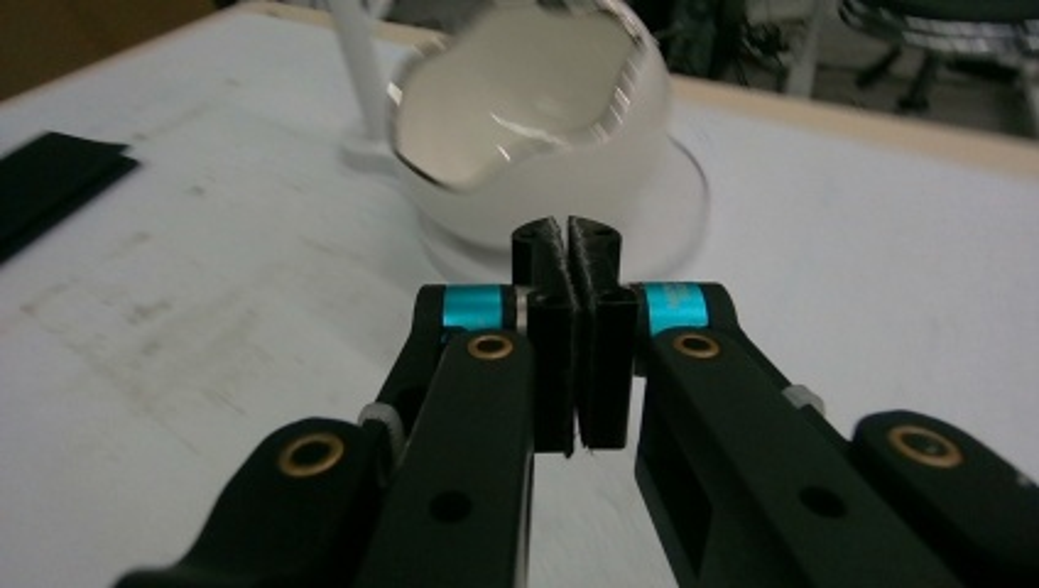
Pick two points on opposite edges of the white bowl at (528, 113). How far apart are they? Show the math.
Actual size ≈ 13.0 cm
Edges: (390, 130), (664, 121)
Size in the image = √((664 − 390)² + (130 − 121)²) = 274 px
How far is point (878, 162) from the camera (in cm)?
32.0
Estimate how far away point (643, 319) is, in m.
0.089
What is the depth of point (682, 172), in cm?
30.8
